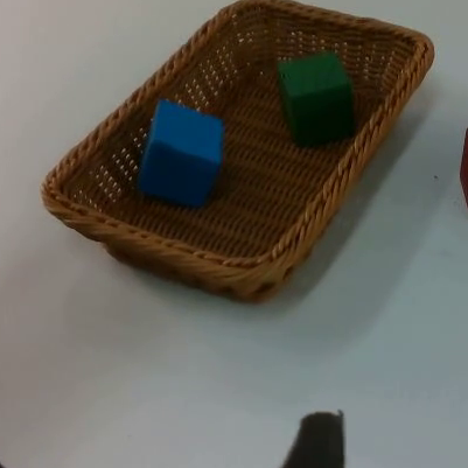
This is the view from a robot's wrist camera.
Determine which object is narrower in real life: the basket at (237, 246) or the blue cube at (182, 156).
blue cube
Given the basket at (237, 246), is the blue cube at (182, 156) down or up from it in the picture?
up
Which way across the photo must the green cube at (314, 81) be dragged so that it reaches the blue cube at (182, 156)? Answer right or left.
left
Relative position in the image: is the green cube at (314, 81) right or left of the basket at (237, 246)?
right
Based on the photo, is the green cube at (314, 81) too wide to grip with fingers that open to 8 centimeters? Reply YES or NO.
NO
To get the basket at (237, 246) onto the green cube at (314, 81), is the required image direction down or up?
up
